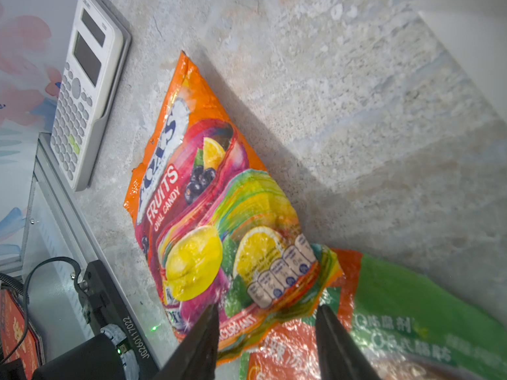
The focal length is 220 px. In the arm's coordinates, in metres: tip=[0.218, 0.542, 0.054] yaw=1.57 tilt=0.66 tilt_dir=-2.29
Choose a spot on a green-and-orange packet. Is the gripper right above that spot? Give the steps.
Green-and-orange packet: at (228, 252)
Where the gripper would land: (276, 312)
Offset right in the picture ~ -0.025 m
Offset up in the picture ~ 0.022 m
Picture right, in the arm's axes = (cos(yaw), sin(yaw)) = (cos(1.57), sin(1.57)) = (0.001, 1.000)
Picture up, in the arm's axes = (-sin(yaw), cos(yaw)) = (-1.000, 0.001)
Move = offset right * picture right + offset up * picture up = -0.025 * (0.001, 1.000) + 0.022 * (-1.000, 0.001) = (-0.022, -0.025) m
Target = tip + move = (0.218, 0.542) + (-0.022, -0.025) = (0.196, 0.517) m
Length of the move = sqrt((-0.022)**2 + (-0.025)**2) = 0.033 m
Lined up (within 0.02 m)? 0.033 >= 0.02, so no
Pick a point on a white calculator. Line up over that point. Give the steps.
White calculator: at (100, 38)
Where the gripper would land: (276, 312)
Offset right in the picture ~ -0.180 m
Offset up in the picture ~ 0.168 m
Picture right, in the arm's axes = (cos(yaw), sin(yaw)) = (cos(1.57), sin(1.57)) = (0.001, 1.000)
Picture up, in the arm's axes = (-sin(yaw), cos(yaw)) = (-1.000, 0.001)
Move = offset right * picture right + offset up * picture up = -0.180 * (0.001, 1.000) + 0.168 * (-1.000, 0.001) = (-0.168, -0.180) m
Target = tip + move = (0.218, 0.542) + (-0.168, -0.180) = (0.050, 0.362) m
Length of the move = sqrt((-0.168)**2 + (-0.180)**2) = 0.246 m
Lined up before moving (within 0.02 m)? 0.246 >= 0.02, so no
